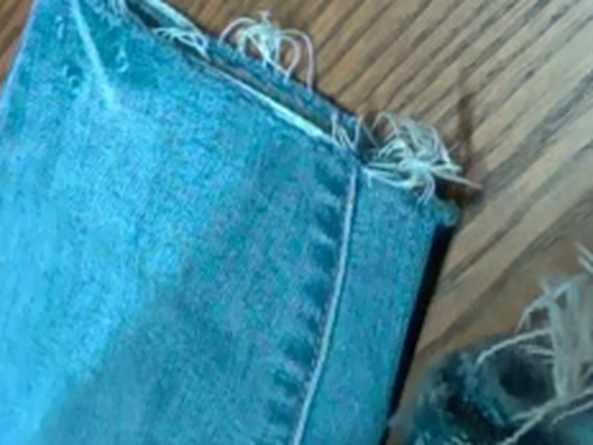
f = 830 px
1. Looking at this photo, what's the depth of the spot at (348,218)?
18.6cm
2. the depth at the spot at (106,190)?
22.2cm
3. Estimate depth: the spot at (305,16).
18.3cm
